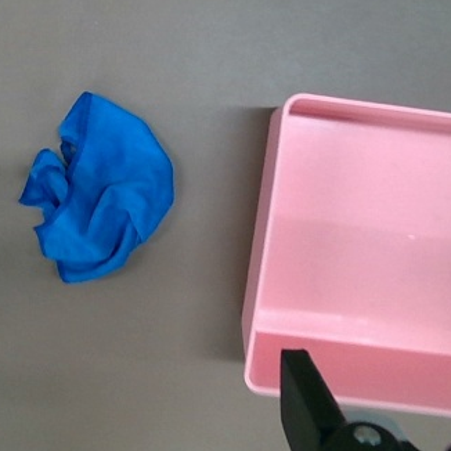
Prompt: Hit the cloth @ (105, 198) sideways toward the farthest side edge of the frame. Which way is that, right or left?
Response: right

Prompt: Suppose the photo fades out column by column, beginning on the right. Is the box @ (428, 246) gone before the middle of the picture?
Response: yes

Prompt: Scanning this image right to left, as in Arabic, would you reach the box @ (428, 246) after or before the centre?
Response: before

